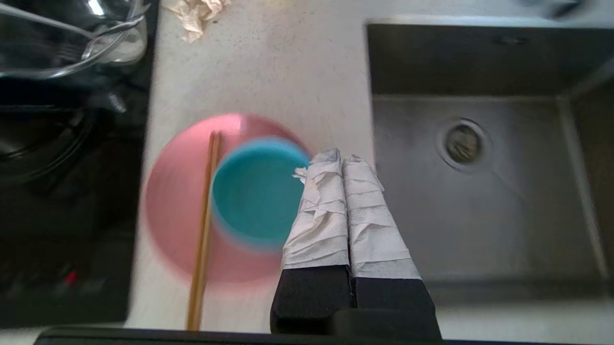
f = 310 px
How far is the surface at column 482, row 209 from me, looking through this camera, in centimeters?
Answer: 61.1 centimeters
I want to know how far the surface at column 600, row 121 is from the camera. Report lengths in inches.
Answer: 23.9 inches
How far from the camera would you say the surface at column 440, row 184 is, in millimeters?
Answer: 617 millimeters
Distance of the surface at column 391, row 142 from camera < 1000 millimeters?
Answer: Yep
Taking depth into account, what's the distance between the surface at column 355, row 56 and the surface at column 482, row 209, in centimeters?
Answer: 39.8 centimeters
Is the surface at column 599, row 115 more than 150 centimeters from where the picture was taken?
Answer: Nope
